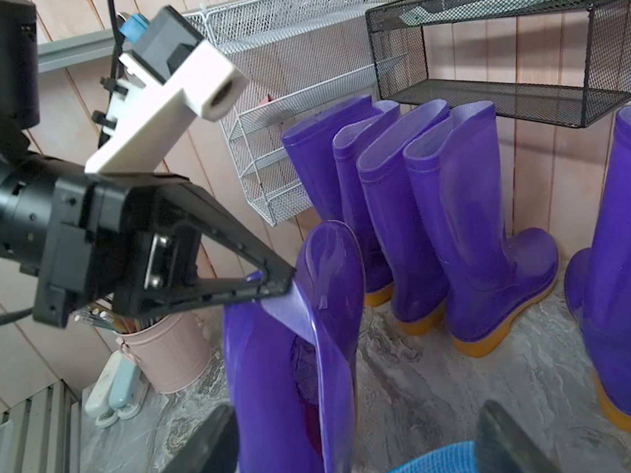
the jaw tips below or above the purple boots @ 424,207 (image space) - below
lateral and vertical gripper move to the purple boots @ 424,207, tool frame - 6.3 cm to the right and 8.1 cm down
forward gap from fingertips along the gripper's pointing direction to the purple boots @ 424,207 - 28.6 cm
